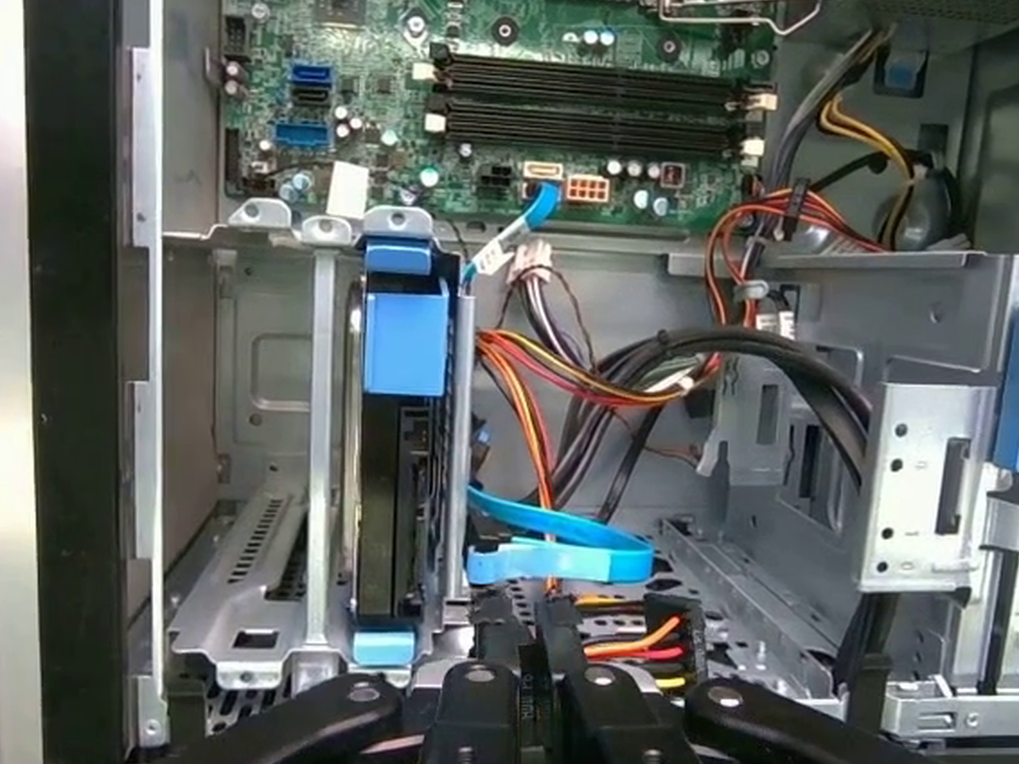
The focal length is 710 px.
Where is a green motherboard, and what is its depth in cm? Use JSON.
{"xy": [351, 17], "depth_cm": 30.8}
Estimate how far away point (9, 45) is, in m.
0.310
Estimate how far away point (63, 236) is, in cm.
15.8
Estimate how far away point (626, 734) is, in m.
0.092
